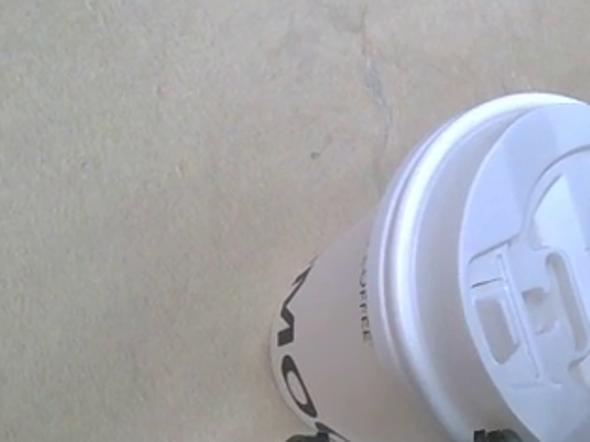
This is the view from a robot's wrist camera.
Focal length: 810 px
The real-world distance between point 495,87 and point 390,44 is approximately 0.046 metres.
The estimated depth of point 459,392 from the camera is 0.141 metres.
In this photo, of point 109,399 and point 450,251, the one closer to the camera is point 450,251.
Relative to the camera, point 585,302 sits at a depth of 0.150 metres.
Looking through the camera, point 390,44 is about 0.293 metres away.
Relative to the camera, point 495,87 sits at a depth of 0.307 metres.
The distance from the camera to point 4,105 is 0.242 metres.
